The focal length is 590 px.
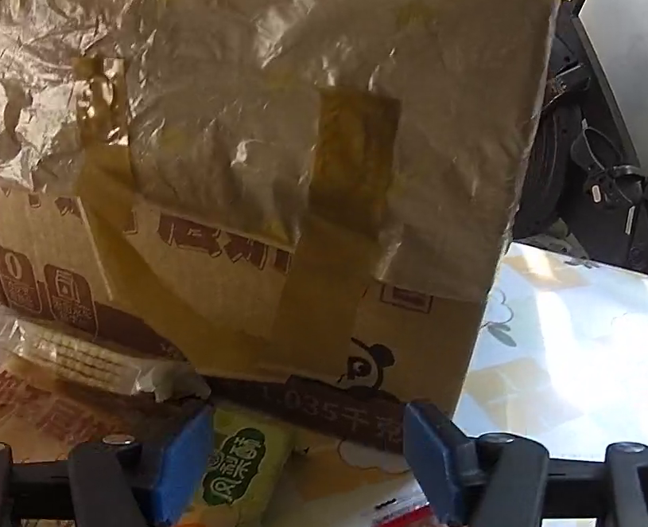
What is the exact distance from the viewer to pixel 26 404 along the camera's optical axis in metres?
0.218

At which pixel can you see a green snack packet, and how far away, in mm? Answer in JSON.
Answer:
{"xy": [246, 478], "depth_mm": 238}

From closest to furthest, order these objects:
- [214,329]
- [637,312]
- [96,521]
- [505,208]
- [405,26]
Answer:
1. [96,521]
2. [405,26]
3. [505,208]
4. [214,329]
5. [637,312]

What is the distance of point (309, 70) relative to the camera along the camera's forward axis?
0.642ft

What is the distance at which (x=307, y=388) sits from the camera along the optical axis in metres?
0.271

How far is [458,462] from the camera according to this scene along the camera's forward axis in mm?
92

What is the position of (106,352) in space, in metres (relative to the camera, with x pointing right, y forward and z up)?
(-0.099, 0.258, -0.041)

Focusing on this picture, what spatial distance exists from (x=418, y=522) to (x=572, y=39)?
1.050 metres

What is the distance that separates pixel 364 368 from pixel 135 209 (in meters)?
0.122

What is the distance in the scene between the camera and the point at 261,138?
0.216m

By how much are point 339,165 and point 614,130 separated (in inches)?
37.33

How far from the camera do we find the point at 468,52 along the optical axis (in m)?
0.175

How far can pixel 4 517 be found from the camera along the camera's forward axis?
6.6 cm

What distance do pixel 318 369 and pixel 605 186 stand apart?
2.233 feet

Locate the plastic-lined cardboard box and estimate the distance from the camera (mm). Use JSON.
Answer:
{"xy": [246, 139], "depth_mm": 218}

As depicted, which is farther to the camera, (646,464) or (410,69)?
(410,69)

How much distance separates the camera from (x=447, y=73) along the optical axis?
7.13 inches

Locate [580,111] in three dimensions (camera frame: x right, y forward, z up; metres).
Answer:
(0.498, 1.046, 0.293)

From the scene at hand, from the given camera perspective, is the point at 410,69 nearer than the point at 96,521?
No
